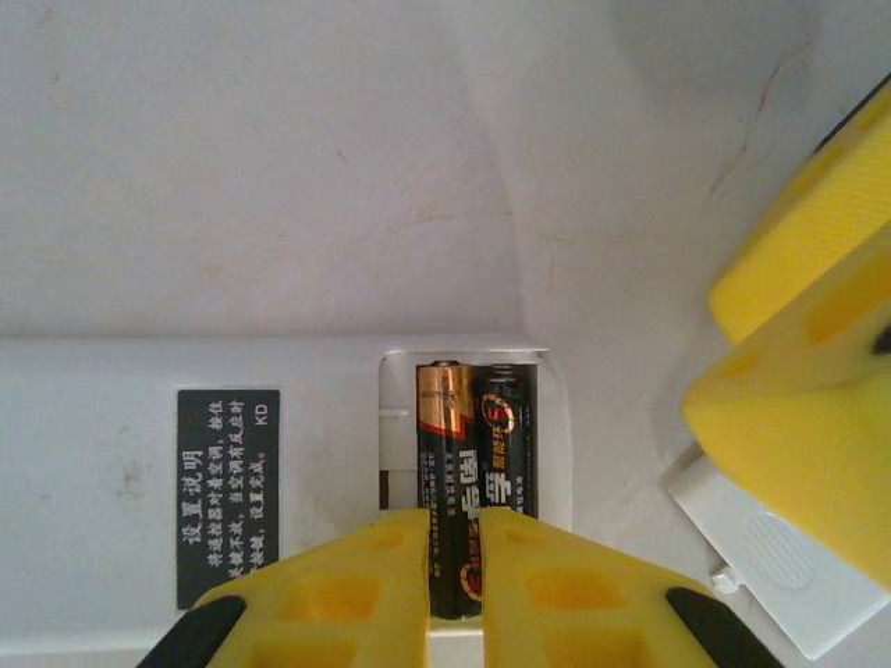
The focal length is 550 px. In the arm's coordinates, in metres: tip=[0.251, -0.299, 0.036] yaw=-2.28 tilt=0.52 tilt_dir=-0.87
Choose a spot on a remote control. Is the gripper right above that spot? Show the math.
Remote control: at (125, 416)
Going straight down, the gripper lands at: (454, 534)
Offset right in the picture ≈ -0.055 m
Offset up in the picture ≈ 0.021 m
Picture right, in the arm's axes = (cos(yaw), sin(yaw)) = (cos(-2.28), sin(-2.28)) = (-0.651, -0.759)
Picture up, in the arm's axes = (-sin(yaw), cos(yaw)) = (0.759, -0.651)
Move = offset right × picture right + offset up × picture up = -0.055 × (-0.651, -0.759) + 0.021 × (0.759, -0.651) = (0.052, 0.028) m
New position = tip + move = (0.251, -0.299) + (0.052, 0.028) = (0.303, -0.271) m
Distance to move = √(0.052² + 0.028²) = 0.059 m
Lined up (within 0.02 m)? 0.059 ≥ 0.02, so no
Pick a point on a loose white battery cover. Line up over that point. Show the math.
Loose white battery cover: at (759, 550)
Going straight down, the gripper lands at: (454, 534)
Offset right in the picture ≈ 0.065 m
Offset up in the picture ≈ -0.010 m
Picture right, in the arm's axes = (cos(yaw), sin(yaw)) = (cos(-2.28), sin(-2.28)) = (-0.651, -0.759)
Picture up, in the arm's axes = (-sin(yaw), cos(yaw)) = (0.759, -0.651)
Move = offset right × picture right + offset up × picture up = 0.065 × (-0.651, -0.759) + (-0.010) × (0.759, -0.651) = (-0.050, -0.043) m
New position = tip + move = (0.251, -0.299) + (-0.050, -0.043) = (0.201, -0.342) m
Distance to move = √((-0.050)² + (-0.043)²) = 0.066 m
Lined up already (within 0.02 m)? 0.066 ≥ 0.02, so no
